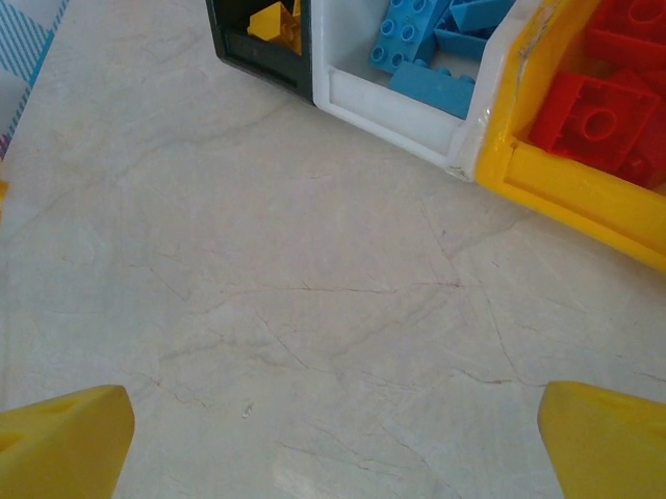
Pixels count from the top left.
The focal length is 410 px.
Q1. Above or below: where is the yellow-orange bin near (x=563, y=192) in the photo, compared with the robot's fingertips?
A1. above

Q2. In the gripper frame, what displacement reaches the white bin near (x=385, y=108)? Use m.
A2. right: 0.030 m, up: 0.043 m, forward: 0.172 m

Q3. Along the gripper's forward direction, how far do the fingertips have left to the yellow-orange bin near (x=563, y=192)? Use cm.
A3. 10.3 cm

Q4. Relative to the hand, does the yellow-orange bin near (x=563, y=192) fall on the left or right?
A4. right

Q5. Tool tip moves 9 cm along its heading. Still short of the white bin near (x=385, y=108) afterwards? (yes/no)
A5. yes

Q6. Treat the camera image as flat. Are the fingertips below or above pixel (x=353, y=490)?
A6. above

